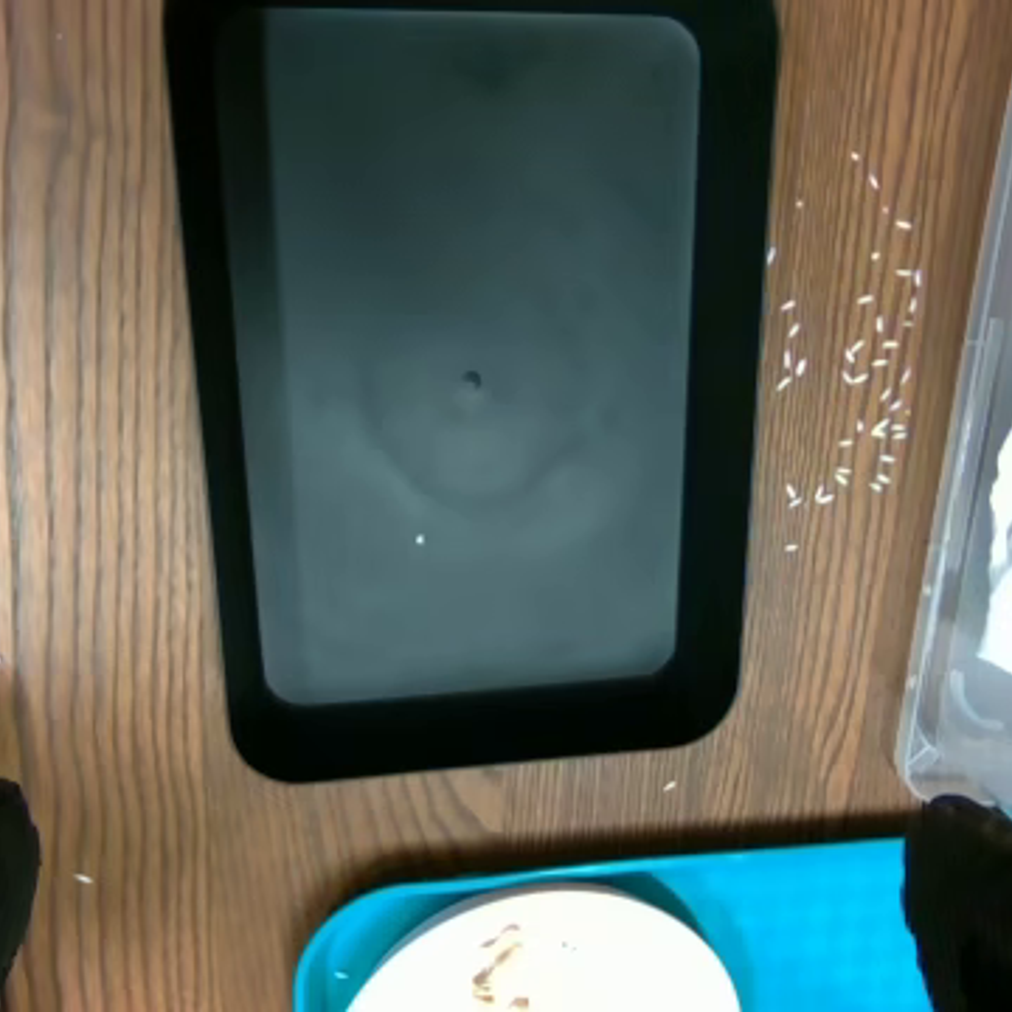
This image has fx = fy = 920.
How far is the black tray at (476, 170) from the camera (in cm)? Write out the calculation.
Real size ≈ 20.6 cm
Edge pixels: (200, 390), (754, 390)
Size in the image = 754 − 200 = 554 px
Depth = focal length × real size ÷ size in the image = 920 × 20.6 ÷ 554 = 34.2 cm
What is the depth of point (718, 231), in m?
0.335
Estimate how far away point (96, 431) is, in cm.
32.0
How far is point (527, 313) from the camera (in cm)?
33.2
